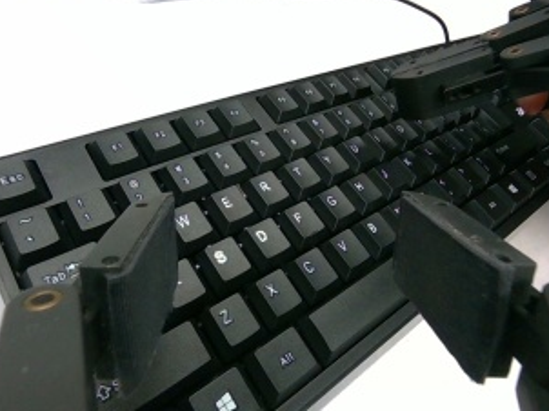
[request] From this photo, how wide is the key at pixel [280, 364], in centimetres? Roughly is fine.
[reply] 2cm
